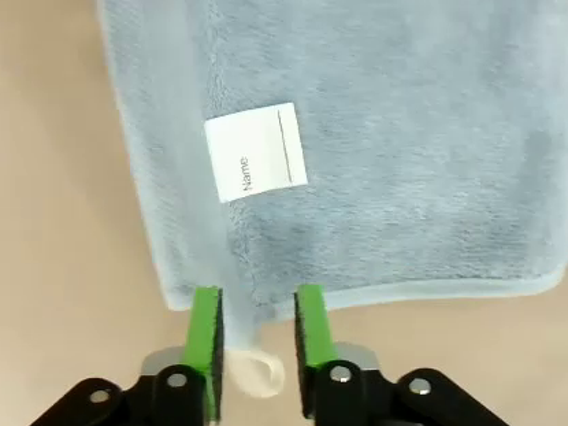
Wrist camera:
The depth of pixel 249,408 is 230 mm.
Measured in 3D, the distance from pixel 426,74 to the label @ 256,151 is 70 mm.
The range from the camera to the label @ 256,151 is 186 mm.
